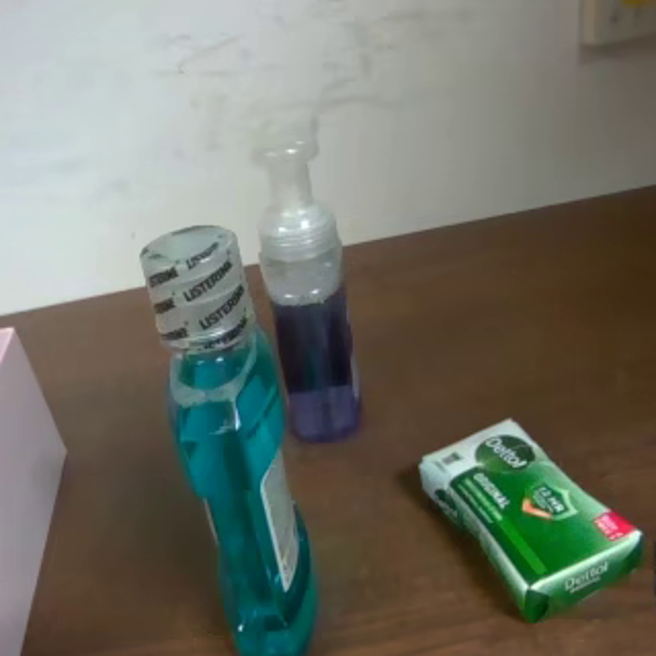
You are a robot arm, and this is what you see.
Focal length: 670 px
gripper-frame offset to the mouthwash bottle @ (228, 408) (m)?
Using the gripper's own axes, the move from the fingertips to the mouthwash bottle @ (228, 408) is 0.018 metres to the left, 0.044 metres down and 0.109 metres forward.

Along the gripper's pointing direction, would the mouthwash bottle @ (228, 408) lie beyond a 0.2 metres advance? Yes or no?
no

